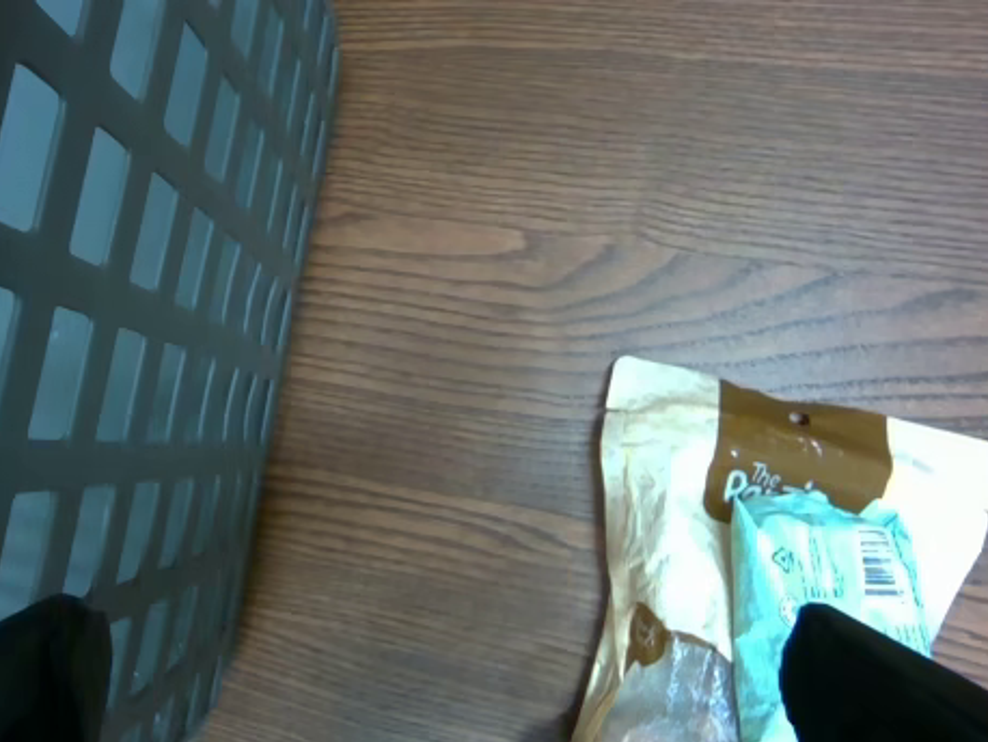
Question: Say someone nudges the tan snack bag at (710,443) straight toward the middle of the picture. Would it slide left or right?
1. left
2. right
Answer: 1.

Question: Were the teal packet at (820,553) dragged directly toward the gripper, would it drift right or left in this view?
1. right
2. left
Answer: 2.

